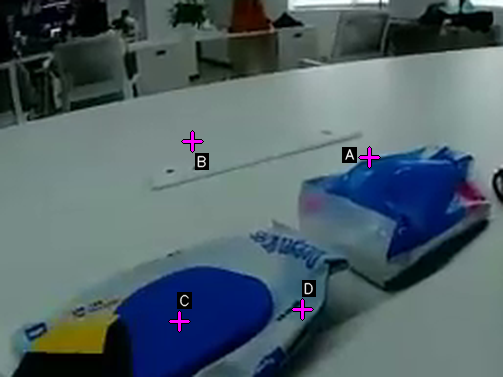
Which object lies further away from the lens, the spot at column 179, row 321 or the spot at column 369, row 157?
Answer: The spot at column 369, row 157.
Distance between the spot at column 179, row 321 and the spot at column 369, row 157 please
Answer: ~338 mm.
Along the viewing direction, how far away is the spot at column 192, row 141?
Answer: ~632 mm.
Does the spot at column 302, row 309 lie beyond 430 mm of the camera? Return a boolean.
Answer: False
